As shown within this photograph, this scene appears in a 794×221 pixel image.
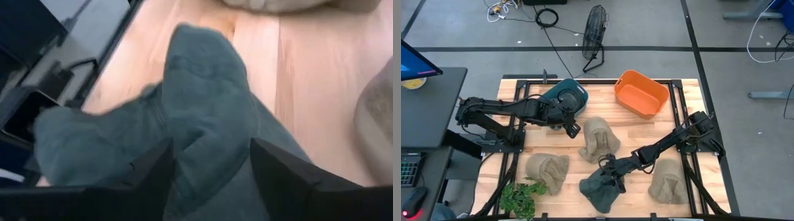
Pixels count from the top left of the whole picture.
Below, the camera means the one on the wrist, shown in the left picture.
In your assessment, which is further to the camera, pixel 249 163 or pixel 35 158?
pixel 35 158

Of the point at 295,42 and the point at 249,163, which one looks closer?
the point at 249,163

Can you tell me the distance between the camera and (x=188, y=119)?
129 mm

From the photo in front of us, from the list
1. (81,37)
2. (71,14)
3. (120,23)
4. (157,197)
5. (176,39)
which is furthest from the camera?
(71,14)

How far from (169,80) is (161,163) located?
0.273 ft

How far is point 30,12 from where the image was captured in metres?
1.642

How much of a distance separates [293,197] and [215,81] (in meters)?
0.097

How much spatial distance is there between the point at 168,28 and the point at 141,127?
0.526 ft

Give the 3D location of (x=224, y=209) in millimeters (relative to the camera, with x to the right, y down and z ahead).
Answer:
(16, 54, 110)

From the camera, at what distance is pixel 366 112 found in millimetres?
125

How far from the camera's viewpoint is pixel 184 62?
6.08 inches

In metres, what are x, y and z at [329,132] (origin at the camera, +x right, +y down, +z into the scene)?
(0.096, 0.015, 0.142)

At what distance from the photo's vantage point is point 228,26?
0.749 feet

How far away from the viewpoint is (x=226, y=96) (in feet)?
0.461

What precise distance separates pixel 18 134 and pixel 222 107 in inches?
6.62

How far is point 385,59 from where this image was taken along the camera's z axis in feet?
0.534

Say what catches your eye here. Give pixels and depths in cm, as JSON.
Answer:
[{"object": "hat", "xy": [92, 147], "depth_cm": 12.8}]

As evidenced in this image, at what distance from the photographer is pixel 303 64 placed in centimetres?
17.8
